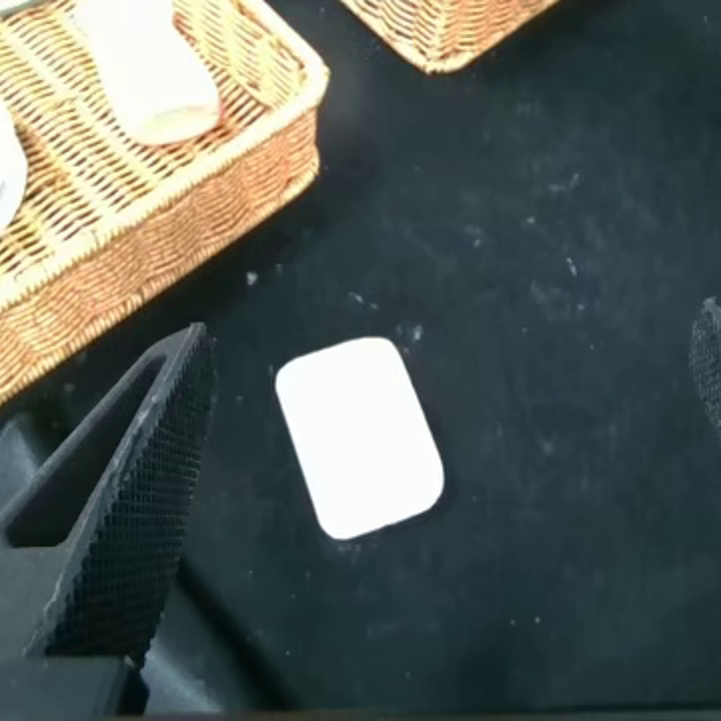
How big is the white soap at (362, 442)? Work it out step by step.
Actual size: about 8.5 cm
Edges: (331, 347), (390, 524)
Apparent size = sqrt((390 - 331)^2 + (524 - 347)^2) = 187 px
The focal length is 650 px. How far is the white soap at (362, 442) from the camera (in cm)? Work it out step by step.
Depth = focal length * actual size / apparent size = 650 * 8.5 / 187 = 29.5 cm
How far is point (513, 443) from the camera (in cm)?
32.2
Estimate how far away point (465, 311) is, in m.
0.347
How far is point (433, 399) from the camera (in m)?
0.325
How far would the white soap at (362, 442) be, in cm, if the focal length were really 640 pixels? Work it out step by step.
Depth = focal length * actual size / apparent size = 640 * 8.5 / 187 = 29.1 cm
